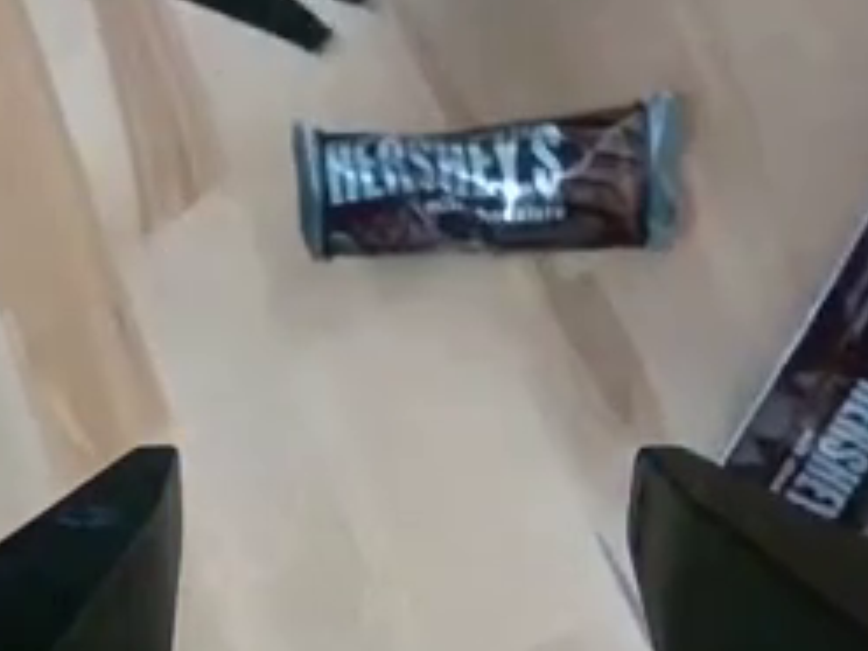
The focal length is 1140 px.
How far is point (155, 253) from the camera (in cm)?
29.2
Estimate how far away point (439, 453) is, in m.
0.24
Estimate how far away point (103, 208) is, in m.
0.30
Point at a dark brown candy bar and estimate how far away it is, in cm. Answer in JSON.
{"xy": [554, 183], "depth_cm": 22.8}
